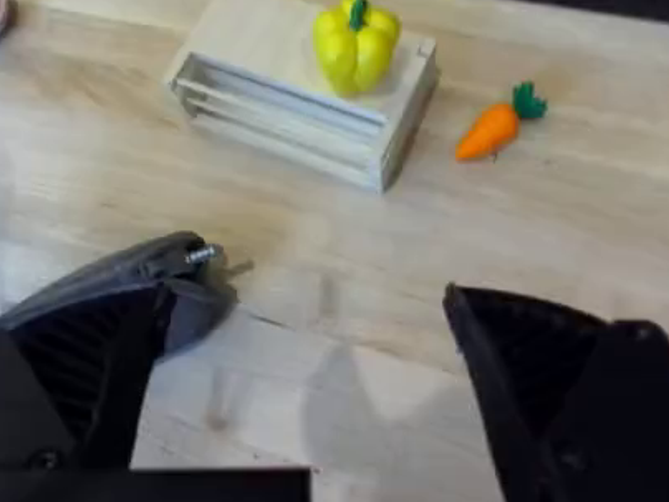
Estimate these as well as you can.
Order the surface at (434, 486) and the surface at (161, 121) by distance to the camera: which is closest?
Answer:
The surface at (434, 486)
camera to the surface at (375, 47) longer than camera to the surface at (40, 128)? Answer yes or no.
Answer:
No
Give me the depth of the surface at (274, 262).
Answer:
48.6 cm
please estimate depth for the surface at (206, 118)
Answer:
51.1 cm
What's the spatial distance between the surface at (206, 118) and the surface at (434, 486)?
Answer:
34.2 cm
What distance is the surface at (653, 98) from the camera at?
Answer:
49.4 cm
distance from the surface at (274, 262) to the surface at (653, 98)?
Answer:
32.8 cm
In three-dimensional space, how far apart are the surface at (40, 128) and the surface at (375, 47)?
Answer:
32.7 cm
